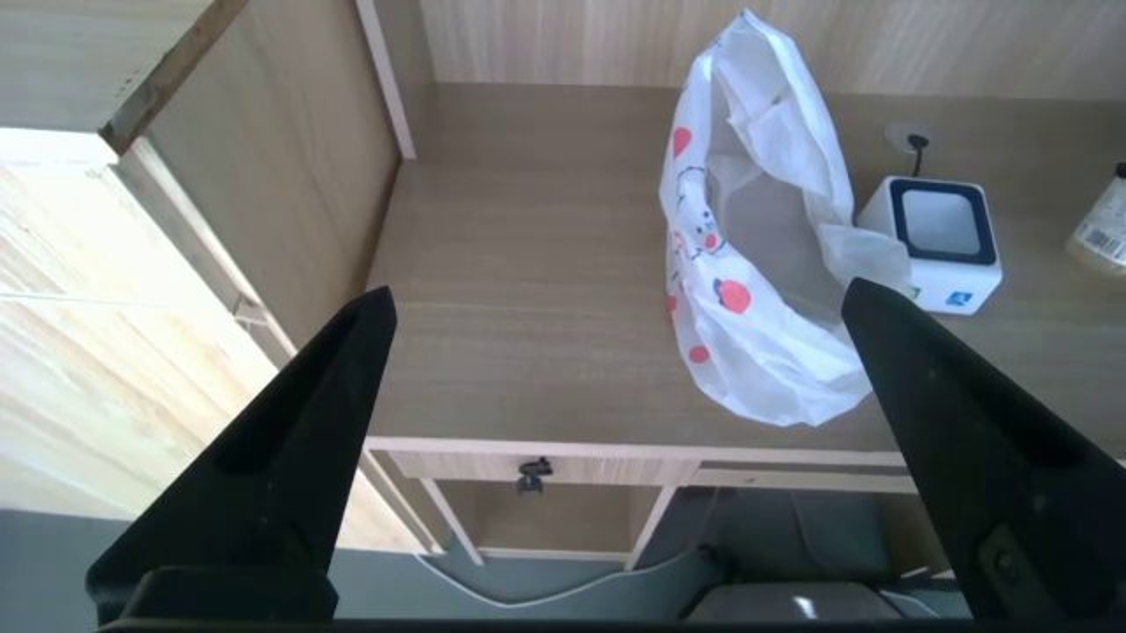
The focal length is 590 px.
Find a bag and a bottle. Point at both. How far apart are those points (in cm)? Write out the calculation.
Bag: pixel (757, 194), depth ≈ 61.0 cm
Bottle: pixel (1096, 245), depth ≈ 57.0 cm
Difference in the image plane ≈ 32.3 cm
Depth difference = 61.0 − 57.0 = 4.0 cm
Total distance = √(difference in the image plane² + depth difference²) = √(32.3² + 4.0²) = 32.5 cm
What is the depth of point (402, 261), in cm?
56.8
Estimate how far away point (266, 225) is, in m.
0.414
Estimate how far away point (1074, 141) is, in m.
0.683
